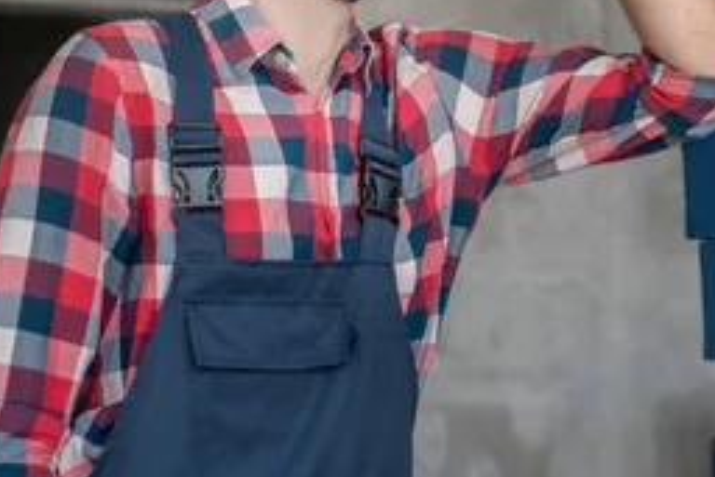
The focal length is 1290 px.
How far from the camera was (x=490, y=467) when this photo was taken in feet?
12.7

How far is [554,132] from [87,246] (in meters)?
0.68

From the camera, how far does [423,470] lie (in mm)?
3820

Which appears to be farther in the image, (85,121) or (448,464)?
(448,464)

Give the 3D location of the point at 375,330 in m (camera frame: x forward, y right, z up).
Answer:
(1.44, 0.02, -0.10)

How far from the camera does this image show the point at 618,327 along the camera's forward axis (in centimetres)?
400

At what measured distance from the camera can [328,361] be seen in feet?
4.53

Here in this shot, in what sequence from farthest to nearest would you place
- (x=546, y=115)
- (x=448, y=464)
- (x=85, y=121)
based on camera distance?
(x=448, y=464) → (x=546, y=115) → (x=85, y=121)

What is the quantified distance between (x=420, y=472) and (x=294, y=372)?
2515mm

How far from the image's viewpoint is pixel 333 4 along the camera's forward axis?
5.24ft

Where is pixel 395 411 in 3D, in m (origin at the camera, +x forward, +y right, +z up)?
(1.47, 0.04, -0.20)

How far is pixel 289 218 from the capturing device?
143cm

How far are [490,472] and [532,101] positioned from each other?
2.35m

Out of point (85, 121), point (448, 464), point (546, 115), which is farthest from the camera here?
point (448, 464)

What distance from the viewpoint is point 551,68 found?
1.70 meters

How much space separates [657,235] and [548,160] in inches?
94.7

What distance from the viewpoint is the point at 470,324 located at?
3872 millimetres

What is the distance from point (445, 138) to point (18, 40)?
4.29 meters

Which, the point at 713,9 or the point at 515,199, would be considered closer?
the point at 713,9

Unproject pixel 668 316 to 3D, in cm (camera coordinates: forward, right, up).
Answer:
(405, 99, -25)

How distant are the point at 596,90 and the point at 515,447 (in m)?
2.39

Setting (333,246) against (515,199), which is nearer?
(333,246)

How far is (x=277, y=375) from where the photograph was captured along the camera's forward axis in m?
1.37
